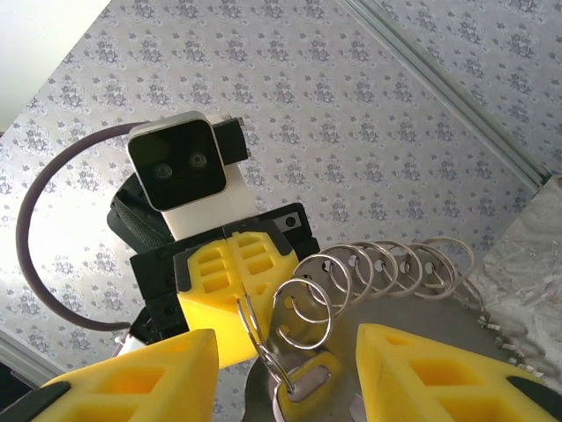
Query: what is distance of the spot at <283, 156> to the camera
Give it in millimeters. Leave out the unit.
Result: 743
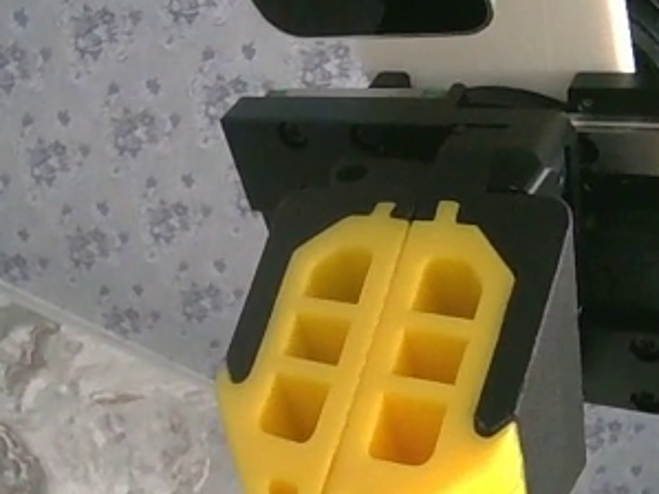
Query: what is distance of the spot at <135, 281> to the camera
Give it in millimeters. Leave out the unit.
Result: 816
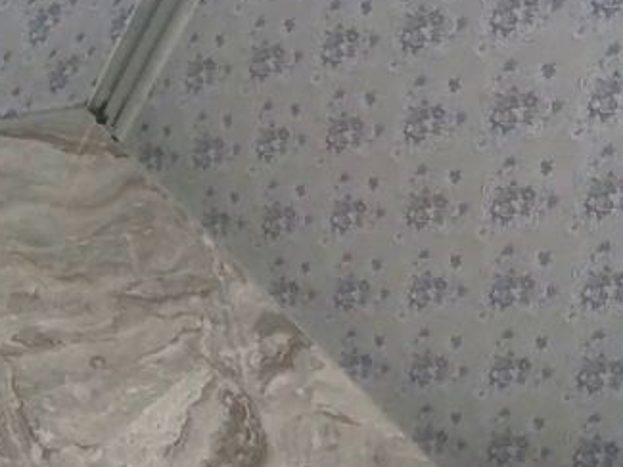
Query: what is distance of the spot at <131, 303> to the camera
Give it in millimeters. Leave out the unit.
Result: 668
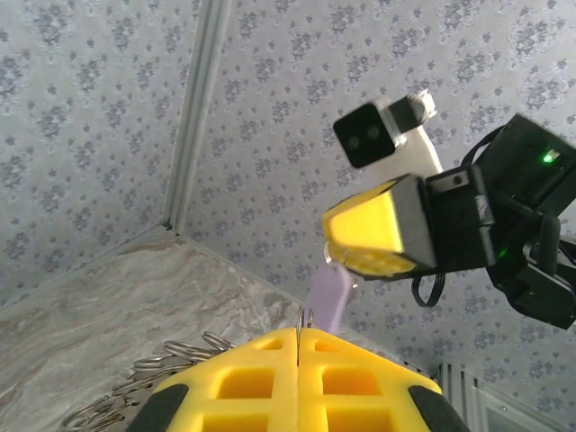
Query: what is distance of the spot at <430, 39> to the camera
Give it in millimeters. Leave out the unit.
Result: 580
